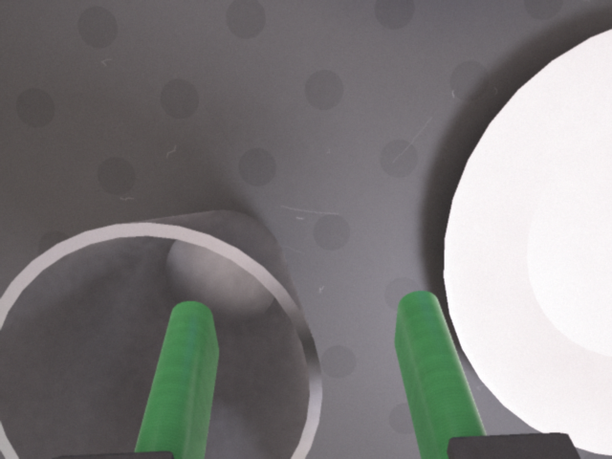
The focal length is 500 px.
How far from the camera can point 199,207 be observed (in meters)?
0.222

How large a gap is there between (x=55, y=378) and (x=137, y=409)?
0.102 feet

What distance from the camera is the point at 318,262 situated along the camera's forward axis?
0.226 metres

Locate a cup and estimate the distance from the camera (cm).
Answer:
(116, 331), 17.7 cm

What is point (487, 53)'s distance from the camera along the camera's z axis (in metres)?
0.211

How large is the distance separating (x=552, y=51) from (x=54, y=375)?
0.220m

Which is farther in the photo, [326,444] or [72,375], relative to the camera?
[326,444]

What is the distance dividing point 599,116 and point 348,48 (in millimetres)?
107

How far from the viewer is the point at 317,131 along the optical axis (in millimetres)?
216

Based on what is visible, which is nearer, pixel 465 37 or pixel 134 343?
pixel 134 343

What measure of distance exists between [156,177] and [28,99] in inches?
2.44

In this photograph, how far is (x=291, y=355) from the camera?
0.158 metres

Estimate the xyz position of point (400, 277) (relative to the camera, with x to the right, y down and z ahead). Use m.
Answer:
(0.043, 0.022, 0.228)

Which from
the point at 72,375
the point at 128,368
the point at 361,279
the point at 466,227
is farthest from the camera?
the point at 361,279

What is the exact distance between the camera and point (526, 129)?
202 mm

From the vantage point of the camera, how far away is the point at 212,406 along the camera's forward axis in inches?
6.79

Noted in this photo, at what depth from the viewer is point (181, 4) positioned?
207 mm

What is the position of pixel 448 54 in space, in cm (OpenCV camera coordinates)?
(6.0, -7.4, 21.1)
